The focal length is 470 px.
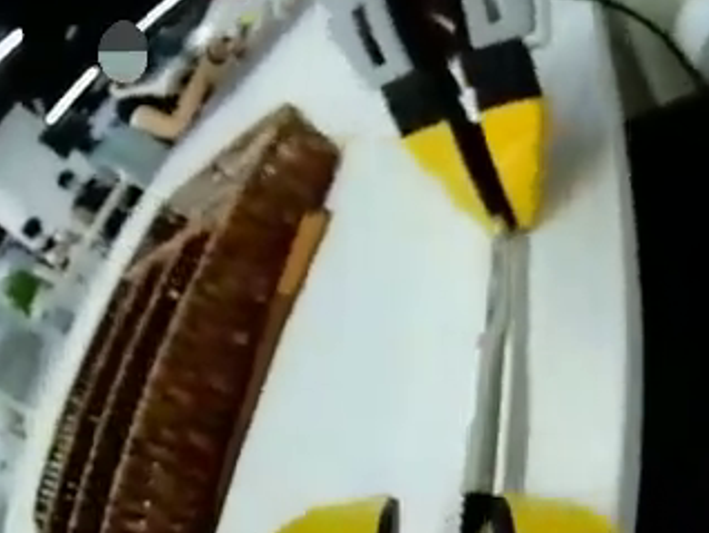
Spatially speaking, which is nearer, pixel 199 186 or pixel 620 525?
pixel 620 525

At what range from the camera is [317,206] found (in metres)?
0.305

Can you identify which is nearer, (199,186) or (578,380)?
(578,380)

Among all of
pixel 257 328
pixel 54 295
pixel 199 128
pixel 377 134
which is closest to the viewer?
pixel 257 328

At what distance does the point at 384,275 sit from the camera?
0.213 metres

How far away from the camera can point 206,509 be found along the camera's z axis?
8.01 inches

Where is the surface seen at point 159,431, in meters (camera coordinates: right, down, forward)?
(-0.095, 0.076, 0.202)

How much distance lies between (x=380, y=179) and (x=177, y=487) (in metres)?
0.198

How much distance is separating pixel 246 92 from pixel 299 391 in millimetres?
817

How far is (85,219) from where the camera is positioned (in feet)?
10.356

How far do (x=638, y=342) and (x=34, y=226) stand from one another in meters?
3.869

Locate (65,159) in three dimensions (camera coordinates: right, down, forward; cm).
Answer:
(-232.8, -87.0, 319.0)

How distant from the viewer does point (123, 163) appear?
5.300ft

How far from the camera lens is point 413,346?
0.573ft

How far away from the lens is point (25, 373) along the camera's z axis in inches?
68.60

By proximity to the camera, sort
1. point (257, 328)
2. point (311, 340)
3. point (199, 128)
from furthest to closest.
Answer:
point (199, 128)
point (257, 328)
point (311, 340)

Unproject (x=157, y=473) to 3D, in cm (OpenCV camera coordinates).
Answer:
(-9.6, 9.4, 19.4)

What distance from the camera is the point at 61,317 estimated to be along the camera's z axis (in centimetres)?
224.7

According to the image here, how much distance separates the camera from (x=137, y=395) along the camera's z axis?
27.3cm

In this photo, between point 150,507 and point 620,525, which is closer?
point 620,525

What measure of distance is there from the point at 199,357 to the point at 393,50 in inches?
6.62

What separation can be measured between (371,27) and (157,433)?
0.198 m

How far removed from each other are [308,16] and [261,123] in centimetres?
85.8
